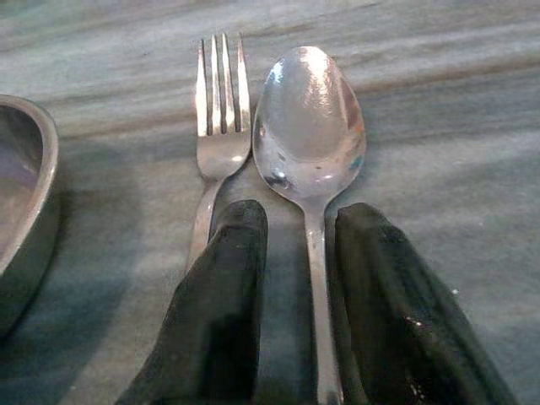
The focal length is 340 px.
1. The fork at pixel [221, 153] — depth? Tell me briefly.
Maybe 12.4 cm.
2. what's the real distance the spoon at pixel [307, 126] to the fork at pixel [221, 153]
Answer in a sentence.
That's roughly 3.3 cm.
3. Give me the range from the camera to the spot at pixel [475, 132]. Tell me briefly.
Looks like 11.2 cm.
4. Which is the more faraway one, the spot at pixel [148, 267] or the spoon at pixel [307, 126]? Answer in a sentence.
I think the spoon at pixel [307, 126].
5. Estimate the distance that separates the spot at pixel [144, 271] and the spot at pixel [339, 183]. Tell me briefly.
~6.8 cm
